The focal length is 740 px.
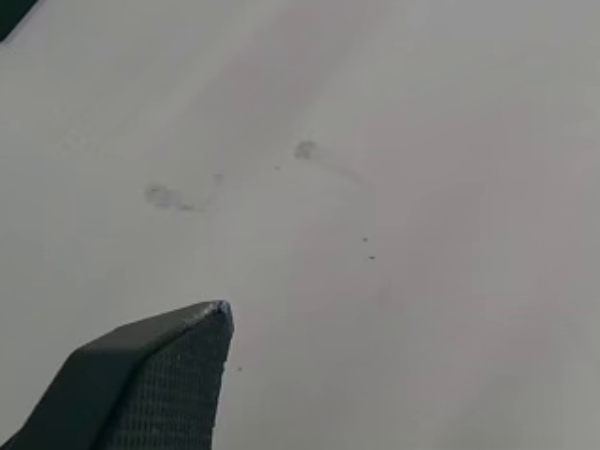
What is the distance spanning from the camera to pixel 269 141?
278mm

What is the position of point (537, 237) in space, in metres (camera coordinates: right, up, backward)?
(0.084, -0.004, -0.252)

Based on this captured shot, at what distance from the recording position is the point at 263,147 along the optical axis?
27.6 centimetres

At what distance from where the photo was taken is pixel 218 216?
26.0 centimetres

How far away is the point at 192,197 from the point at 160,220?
1.4cm

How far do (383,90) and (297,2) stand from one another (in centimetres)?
6.0

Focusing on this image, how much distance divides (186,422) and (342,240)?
170 millimetres

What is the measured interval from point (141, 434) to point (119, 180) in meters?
0.205

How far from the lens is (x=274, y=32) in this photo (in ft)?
1.012

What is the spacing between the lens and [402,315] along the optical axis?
0.774 ft

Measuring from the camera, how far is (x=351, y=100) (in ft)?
0.947

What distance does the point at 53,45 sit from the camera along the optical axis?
11.99 inches

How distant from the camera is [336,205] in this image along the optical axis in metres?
0.262

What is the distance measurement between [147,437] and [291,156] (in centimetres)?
20.6

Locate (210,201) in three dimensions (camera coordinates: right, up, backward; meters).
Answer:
(-0.030, 0.008, -0.264)

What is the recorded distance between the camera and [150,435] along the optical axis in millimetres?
75

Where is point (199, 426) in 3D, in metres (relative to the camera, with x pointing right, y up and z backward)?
(-0.012, -0.024, -0.091)
